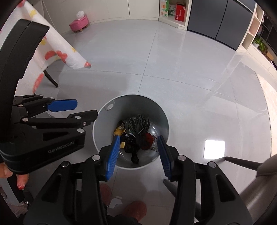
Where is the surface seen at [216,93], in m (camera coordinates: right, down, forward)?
(0.570, -0.128, 0.611)

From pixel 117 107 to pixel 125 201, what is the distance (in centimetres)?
49.1

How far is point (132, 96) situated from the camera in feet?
1.055

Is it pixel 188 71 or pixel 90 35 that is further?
pixel 90 35

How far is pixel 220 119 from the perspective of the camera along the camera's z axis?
53.9 centimetres

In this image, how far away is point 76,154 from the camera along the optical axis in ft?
1.683

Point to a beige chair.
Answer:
(260, 187)

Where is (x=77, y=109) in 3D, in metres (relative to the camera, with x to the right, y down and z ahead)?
(-0.399, -0.015, 0.623)

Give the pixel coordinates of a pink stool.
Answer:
(79,23)

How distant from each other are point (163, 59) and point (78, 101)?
27.42 inches

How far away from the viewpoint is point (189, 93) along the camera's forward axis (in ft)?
2.027

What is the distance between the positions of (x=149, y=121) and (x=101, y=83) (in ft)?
1.432

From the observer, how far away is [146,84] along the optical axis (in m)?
0.657

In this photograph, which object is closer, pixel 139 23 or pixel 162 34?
pixel 162 34

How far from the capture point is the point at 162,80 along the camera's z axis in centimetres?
66.5

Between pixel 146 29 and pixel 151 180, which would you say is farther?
pixel 146 29

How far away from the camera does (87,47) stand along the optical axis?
917 millimetres

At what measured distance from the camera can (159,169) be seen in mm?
472

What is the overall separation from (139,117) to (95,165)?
1.301 ft
